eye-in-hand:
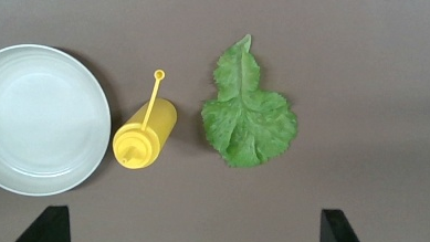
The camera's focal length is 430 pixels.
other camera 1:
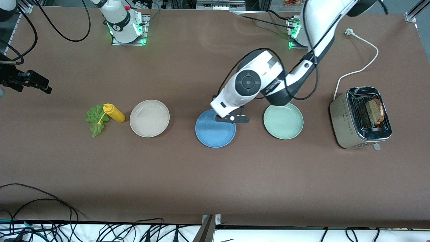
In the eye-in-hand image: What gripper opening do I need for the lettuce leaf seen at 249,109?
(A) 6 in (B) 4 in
(B) 4 in
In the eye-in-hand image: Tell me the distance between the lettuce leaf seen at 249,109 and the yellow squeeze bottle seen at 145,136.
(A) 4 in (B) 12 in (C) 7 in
(C) 7 in
